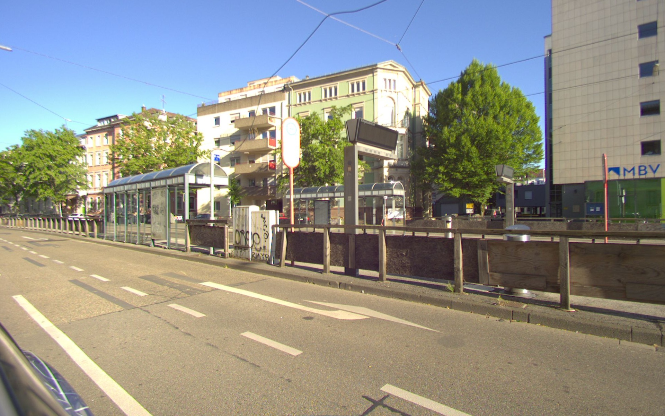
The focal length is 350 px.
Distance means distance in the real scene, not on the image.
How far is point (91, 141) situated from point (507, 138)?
2571 inches

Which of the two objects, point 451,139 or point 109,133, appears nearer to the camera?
point 451,139

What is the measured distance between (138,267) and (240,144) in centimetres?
3454

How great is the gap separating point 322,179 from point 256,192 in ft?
37.3

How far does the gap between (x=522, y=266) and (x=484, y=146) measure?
28.2 meters

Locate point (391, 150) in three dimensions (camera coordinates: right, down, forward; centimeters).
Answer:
(153, -129, 823)

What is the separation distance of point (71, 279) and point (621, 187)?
3472 cm

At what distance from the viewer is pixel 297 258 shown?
8.05m

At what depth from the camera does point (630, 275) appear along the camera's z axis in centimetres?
418

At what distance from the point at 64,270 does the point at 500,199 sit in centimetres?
7145

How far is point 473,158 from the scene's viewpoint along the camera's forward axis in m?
28.4

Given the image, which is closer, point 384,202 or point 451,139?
point 384,202

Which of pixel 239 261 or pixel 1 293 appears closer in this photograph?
pixel 1 293

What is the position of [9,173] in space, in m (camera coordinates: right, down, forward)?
(-49.09, -5.01, 53.35)

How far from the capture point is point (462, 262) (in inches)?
213

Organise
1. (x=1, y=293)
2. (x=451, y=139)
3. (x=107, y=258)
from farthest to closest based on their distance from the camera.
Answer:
(x=451, y=139) → (x=107, y=258) → (x=1, y=293)

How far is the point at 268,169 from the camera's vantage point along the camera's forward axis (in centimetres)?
4043

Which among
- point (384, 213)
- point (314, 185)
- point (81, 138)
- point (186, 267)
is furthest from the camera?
point (81, 138)

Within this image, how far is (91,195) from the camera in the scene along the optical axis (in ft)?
196

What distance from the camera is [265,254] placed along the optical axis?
28.9ft

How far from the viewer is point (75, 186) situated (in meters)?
53.8

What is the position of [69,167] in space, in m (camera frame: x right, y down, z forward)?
(-41.17, -6.08, 55.11)

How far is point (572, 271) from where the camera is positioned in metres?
4.51
